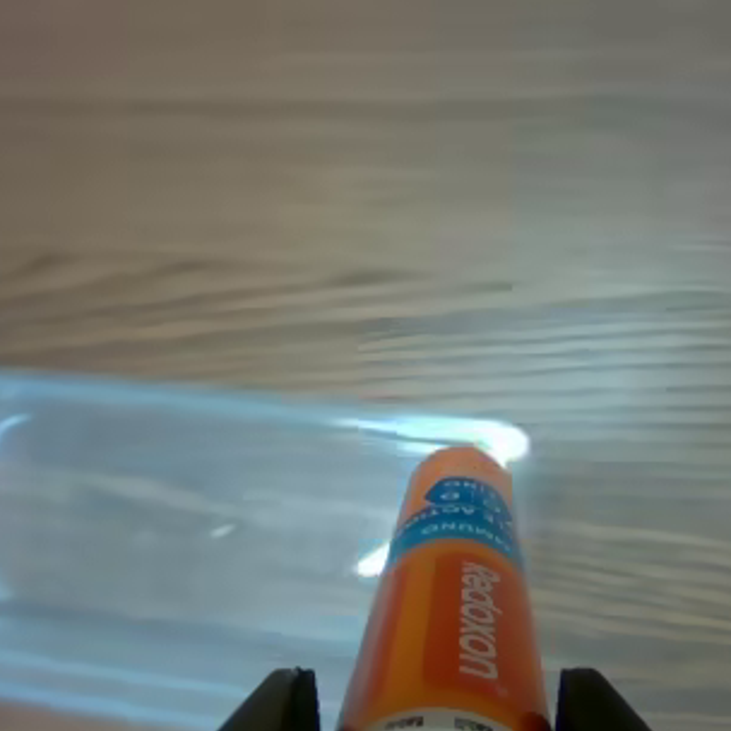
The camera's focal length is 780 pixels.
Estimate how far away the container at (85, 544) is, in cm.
41.4
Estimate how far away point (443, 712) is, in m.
0.076
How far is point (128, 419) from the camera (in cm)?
42.2
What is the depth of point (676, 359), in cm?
38.5
